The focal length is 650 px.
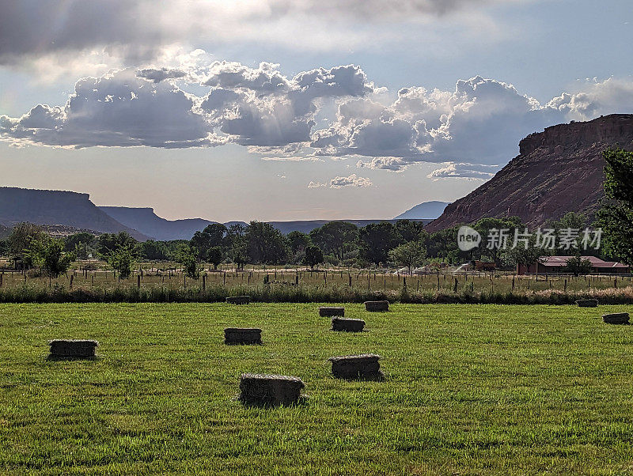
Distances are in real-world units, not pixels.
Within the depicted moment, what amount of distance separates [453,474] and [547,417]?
3.32 metres

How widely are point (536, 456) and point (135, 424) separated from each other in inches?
224

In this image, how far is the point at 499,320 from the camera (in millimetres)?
27094

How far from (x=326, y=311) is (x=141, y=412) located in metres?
16.9

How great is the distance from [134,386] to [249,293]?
24168 millimetres

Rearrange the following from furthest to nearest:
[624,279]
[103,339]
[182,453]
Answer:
[624,279] > [103,339] > [182,453]

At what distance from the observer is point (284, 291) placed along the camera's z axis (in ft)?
121

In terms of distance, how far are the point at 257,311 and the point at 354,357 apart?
1605cm

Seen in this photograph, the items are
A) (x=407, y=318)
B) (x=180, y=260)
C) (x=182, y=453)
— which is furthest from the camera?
(x=180, y=260)

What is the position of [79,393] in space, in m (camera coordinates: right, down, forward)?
(-4.27, 2.80, 11.70)

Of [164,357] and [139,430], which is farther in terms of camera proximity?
[164,357]

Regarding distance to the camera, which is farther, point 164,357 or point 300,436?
point 164,357

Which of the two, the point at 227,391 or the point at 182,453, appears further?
the point at 227,391

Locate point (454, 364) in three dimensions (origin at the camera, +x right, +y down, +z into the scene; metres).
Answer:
(3.21, 2.95, 15.09)

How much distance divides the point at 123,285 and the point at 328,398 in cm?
2834

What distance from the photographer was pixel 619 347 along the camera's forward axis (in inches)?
752

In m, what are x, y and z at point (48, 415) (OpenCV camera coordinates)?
(-4.19, 2.78, 10.16)

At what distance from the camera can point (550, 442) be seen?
9.11m

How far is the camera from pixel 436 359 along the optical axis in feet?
52.0

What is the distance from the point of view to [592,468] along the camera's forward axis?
8.08m

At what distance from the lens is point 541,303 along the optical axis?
38.4 meters

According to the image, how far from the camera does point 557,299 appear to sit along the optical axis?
3869cm

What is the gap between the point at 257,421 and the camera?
9.88m
